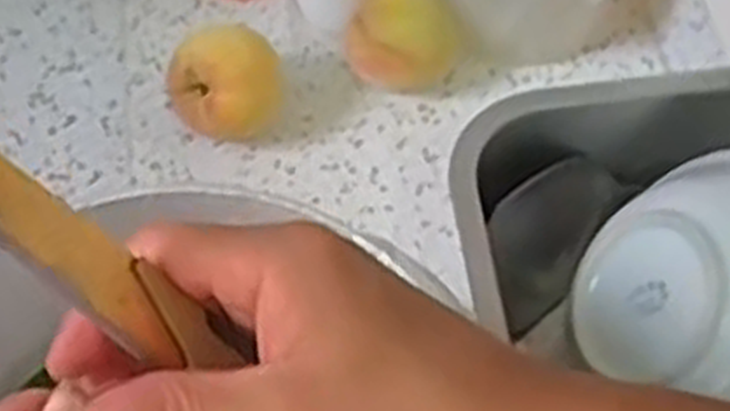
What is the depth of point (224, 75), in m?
0.630
